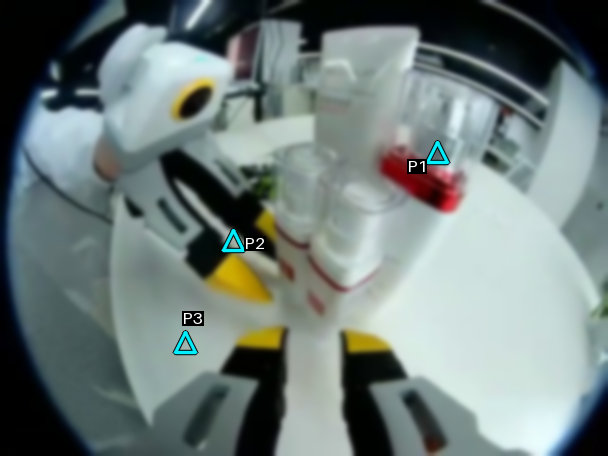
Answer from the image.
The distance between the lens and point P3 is 12.1 centimetres.
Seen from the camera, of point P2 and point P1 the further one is point P2.
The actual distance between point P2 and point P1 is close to 20.0 centimetres.
